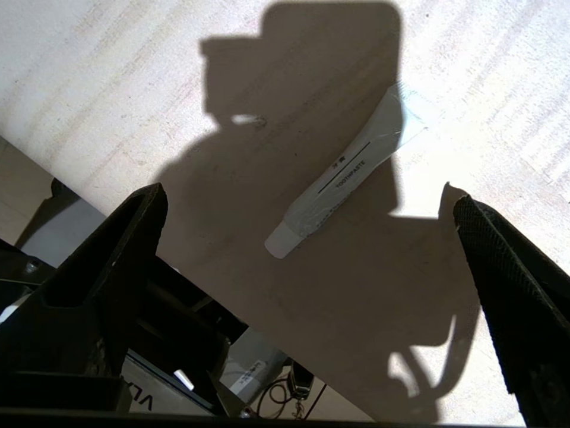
**Question:** Compare the point at (x=234, y=253) with the point at (x=168, y=64): which one is closer to the camera?
**Answer:** the point at (x=168, y=64)

**Question:** Compare the point at (x=274, y=60) with the point at (x=398, y=276): which one is closer to the camera?
**Answer:** the point at (x=274, y=60)

**Question:** Compare the point at (x=395, y=167) with the point at (x=314, y=317): which one is closer to the camera?
**Answer:** the point at (x=395, y=167)

**Question:** Let me know the depth of the point at (x=206, y=215). Measure in mm.
**Answer:** approx. 147 mm

**Question:** Judging from the image, how far is the point at (x=398, y=276) from the point at (x=168, y=64) (mm)?
**Answer:** approx. 115 mm

**Question:** Checking: how far is the point at (x=206, y=215) from the point at (x=234, y=253) (mm)?
**Answer:** approx. 19 mm

